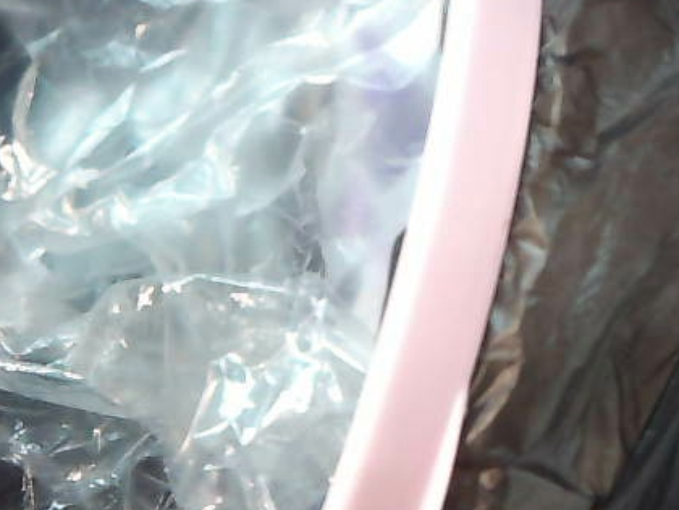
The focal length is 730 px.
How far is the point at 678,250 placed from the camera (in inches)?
4.61

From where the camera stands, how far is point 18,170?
5.88 inches

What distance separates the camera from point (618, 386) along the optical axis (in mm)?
117

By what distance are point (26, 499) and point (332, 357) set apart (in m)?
0.113

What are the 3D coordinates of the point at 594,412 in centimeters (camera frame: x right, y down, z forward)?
(4.2, 2.6, 11.6)

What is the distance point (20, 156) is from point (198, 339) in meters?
0.050

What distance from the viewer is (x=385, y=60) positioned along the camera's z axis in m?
0.142

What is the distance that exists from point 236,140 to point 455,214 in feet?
0.180

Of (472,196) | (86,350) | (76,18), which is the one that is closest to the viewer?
(472,196)

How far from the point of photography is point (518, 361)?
0.111m

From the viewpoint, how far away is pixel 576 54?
11.8cm

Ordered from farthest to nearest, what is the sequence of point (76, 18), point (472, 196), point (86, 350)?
point (86, 350)
point (76, 18)
point (472, 196)

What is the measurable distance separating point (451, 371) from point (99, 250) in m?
0.087

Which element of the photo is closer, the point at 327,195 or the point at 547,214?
the point at 547,214

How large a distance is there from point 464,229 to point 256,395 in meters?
0.067

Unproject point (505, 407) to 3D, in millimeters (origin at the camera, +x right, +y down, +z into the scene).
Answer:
(26, 24, 111)

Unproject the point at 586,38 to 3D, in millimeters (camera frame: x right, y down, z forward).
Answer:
(40, -35, 119)

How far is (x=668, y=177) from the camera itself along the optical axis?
4.61 inches

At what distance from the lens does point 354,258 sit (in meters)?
0.148

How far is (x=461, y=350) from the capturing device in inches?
4.34

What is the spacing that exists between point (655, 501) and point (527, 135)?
68 millimetres

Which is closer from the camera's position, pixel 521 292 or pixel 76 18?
pixel 521 292

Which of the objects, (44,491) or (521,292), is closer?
(521,292)
